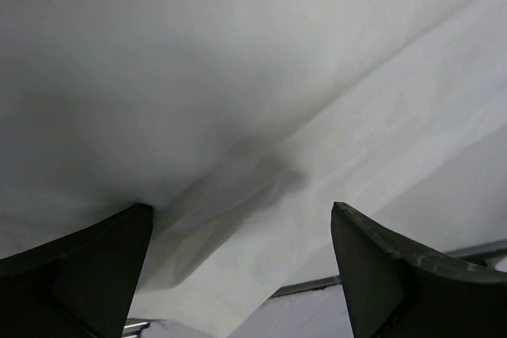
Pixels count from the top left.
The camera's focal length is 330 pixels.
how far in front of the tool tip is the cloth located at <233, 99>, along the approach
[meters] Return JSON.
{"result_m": 0.013}
